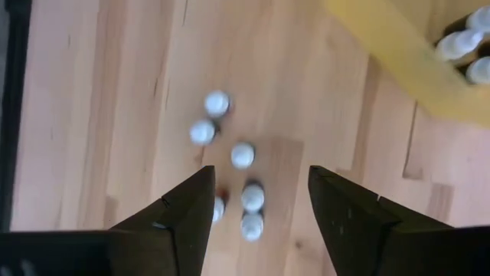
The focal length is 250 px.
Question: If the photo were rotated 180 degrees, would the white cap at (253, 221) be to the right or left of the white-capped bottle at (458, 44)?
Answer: Right.

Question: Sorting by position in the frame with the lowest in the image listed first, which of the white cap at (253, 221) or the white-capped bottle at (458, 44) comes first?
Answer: The white cap.

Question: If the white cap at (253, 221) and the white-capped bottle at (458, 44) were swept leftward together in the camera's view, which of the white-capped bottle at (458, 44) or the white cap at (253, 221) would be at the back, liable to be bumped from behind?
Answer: The white-capped bottle.

